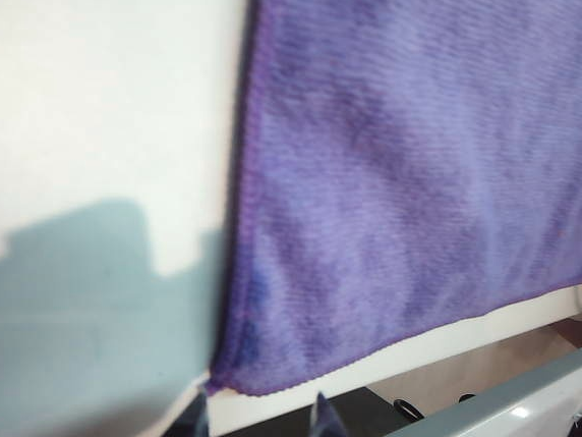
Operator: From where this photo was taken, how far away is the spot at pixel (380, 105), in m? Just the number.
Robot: 0.129
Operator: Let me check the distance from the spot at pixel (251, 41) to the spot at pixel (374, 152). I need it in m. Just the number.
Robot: 0.052
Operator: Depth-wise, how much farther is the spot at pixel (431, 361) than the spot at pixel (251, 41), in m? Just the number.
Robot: 0.103
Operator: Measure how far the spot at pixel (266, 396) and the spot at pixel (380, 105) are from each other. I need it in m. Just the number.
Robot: 0.095
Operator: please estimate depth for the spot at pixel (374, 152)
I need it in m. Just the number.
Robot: 0.136
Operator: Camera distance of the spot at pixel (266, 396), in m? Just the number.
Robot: 0.144
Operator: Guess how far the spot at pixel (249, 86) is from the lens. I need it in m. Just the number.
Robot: 0.103
